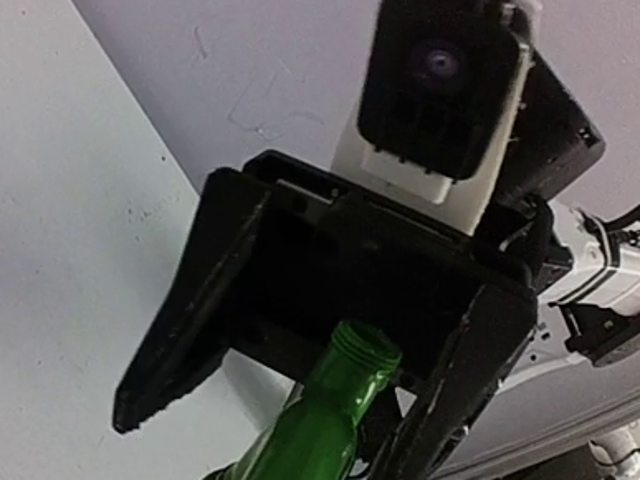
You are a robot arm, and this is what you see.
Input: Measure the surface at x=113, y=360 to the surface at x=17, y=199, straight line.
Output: roughly 16.8 cm
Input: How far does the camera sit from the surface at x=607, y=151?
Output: roughly 65.0 cm
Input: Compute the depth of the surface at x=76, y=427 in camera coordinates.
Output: roughly 39.3 cm
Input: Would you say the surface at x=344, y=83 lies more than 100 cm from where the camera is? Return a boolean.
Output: false
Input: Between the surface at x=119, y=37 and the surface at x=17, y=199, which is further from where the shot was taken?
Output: the surface at x=119, y=37
